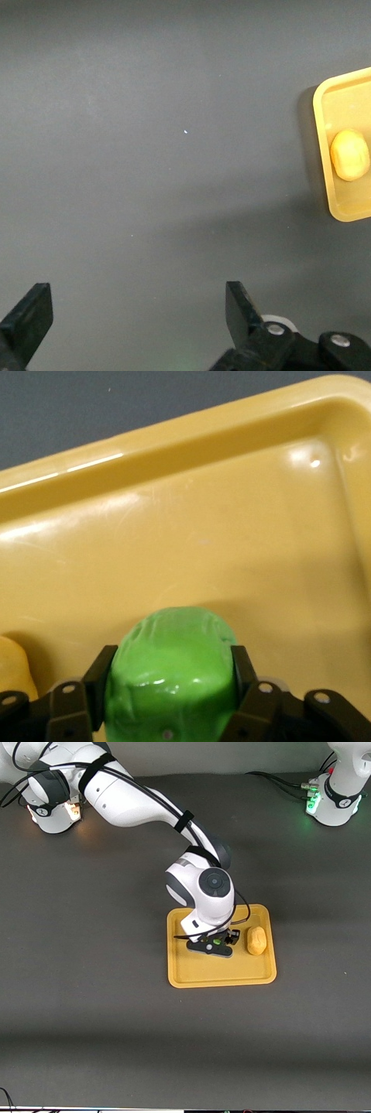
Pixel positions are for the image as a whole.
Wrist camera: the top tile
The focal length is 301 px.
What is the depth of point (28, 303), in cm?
12.8
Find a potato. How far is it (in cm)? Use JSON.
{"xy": [351, 155], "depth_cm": 51.5}
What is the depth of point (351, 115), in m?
0.539
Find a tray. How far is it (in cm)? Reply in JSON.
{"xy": [365, 205], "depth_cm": 56.6}
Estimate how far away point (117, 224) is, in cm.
59.2
